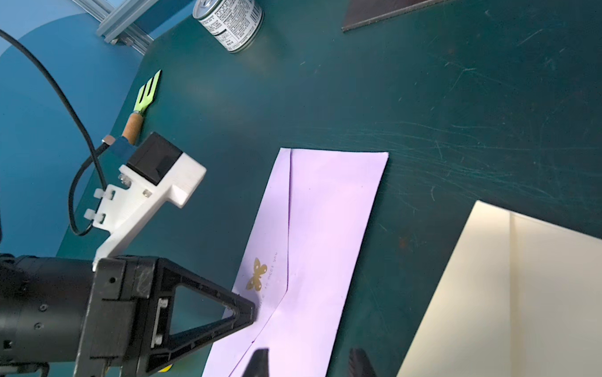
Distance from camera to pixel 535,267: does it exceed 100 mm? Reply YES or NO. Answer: YES.
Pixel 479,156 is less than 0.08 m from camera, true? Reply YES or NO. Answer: NO.
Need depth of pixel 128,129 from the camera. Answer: Approximately 52.5 cm.
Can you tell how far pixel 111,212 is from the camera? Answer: Pixel 111,212 sits about 20.3 cm away.
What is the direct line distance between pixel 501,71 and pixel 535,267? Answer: Looks like 12.2 cm.
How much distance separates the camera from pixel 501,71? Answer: Roughly 20.1 cm.
